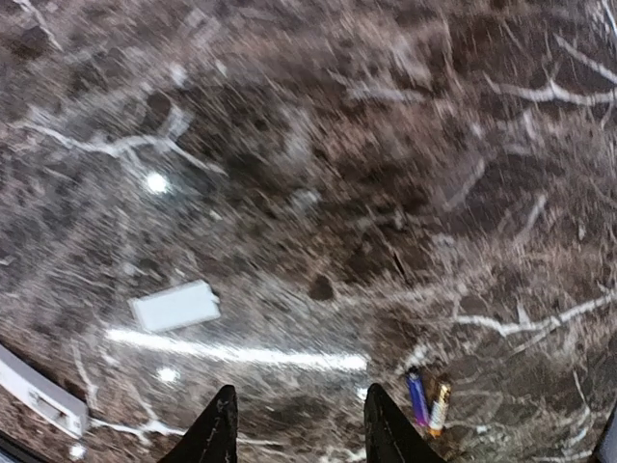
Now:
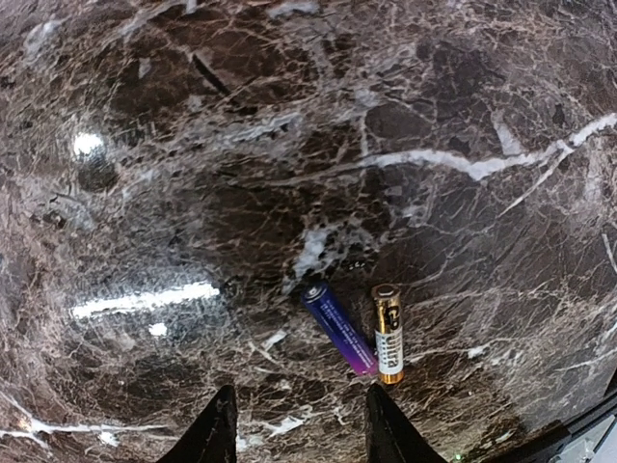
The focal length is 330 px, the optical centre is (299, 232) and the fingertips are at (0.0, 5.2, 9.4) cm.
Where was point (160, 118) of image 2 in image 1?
[368, 276]
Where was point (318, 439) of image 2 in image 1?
out of view
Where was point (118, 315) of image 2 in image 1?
[297, 369]
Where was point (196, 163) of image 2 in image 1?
[379, 303]
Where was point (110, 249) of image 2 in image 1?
[312, 332]
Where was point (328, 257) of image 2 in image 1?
[423, 361]
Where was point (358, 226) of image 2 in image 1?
[441, 348]
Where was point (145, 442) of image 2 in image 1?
[254, 453]
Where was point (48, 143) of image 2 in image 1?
[297, 266]
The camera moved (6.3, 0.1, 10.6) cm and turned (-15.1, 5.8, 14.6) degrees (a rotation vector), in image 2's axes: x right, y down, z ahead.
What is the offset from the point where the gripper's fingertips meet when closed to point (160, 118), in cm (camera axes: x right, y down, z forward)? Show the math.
Same point in image 1: (368, 276)
Lens distortion: too large to triangulate
Estimated depth ≈ 9.0 cm
Right of the camera ≈ -4.2 cm
Down from the camera ≈ -3.5 cm
Offset = (right, down, depth) − fingertips = (-4.2, -3.5, 9.0) − (0.0, 5.2, 9.4) = (-4.2, -8.7, -0.4) cm
Between the fingers? no
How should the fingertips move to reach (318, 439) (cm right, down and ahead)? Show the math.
Same point in image 1: out of view, so can't triangulate
Estimated depth ≈ 14.4 cm
Right of the camera ≈ 1.0 cm
Down from the camera ≈ 10.4 cm
Offset = (right, down, depth) − fingertips = (1.0, 10.4, 14.4) − (0.0, 5.2, 9.4) = (1.0, 5.2, 5.0) cm
Between the fingers? no
